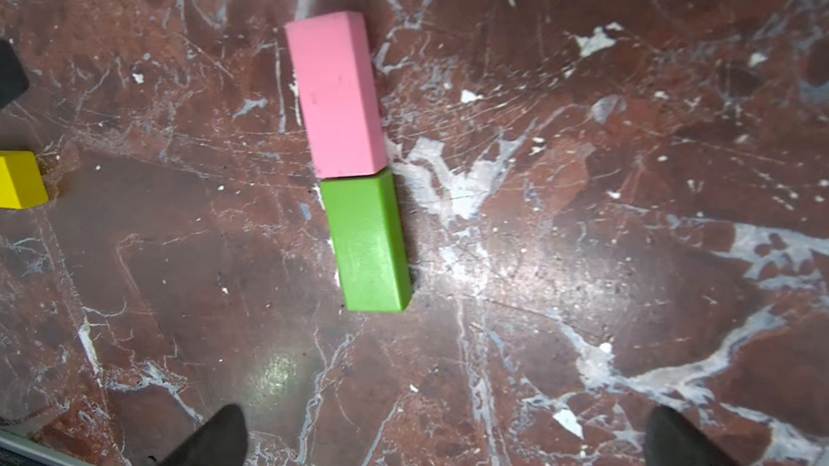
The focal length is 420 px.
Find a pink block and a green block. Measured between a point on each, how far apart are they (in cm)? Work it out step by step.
Pink block: pixel (328, 39), depth ≈ 16.3 cm
Green block: pixel (360, 199), depth ≈ 17.9 cm
Difference across the image ≈ 6.0 cm
Depth difference = 17.9 - 16.3 = 1.6 cm
Straight-line distance = √(difference across the image² + depth difference²) = √(6.0² + 1.6²) = 6.2 cm
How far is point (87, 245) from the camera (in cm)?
26.0
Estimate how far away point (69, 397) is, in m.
0.315
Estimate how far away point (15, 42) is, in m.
0.229
